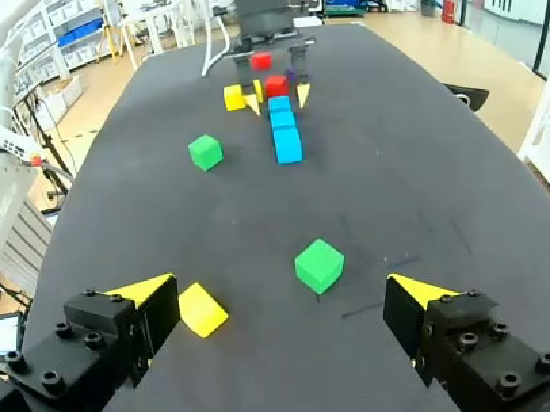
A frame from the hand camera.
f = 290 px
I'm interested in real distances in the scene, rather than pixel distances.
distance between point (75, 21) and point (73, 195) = 4778 mm.
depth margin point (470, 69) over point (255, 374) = 1875 mm.
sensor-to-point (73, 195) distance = 361 mm.
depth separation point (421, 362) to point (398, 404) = 94 mm.
